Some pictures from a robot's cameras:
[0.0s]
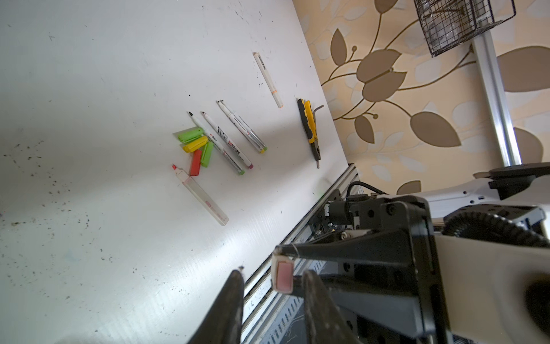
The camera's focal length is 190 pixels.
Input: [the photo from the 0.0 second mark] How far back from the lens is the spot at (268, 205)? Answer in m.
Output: 0.409 m.
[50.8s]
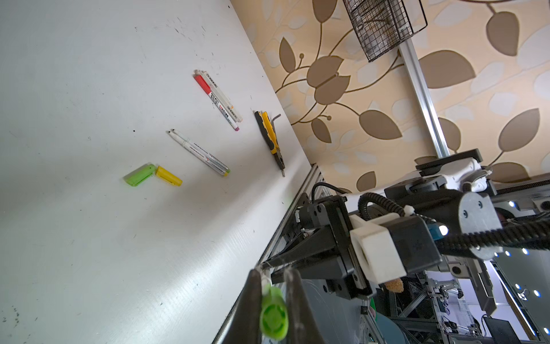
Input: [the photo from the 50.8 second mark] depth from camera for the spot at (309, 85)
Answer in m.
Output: 0.724 m.
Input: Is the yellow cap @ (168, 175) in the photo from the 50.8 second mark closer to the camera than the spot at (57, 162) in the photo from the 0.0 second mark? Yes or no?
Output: No.
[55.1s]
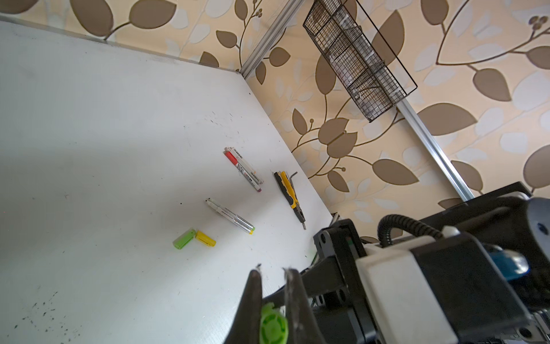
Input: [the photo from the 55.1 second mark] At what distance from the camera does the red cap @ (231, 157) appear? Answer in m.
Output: 0.531 m.
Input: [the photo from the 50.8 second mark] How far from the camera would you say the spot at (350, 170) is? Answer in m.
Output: 0.784 m.
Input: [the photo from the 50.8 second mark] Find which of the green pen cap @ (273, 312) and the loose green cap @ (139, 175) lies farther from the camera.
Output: The loose green cap.
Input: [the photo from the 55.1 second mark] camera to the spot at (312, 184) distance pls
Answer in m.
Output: 0.878 m.
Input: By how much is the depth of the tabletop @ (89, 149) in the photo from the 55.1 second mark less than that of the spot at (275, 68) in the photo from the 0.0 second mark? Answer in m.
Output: 0.207 m.
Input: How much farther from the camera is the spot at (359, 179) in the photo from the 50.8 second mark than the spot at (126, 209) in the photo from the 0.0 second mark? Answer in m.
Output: 0.545 m.
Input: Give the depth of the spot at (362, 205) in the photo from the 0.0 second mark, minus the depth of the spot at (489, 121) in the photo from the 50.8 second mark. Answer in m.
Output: -0.381 m.
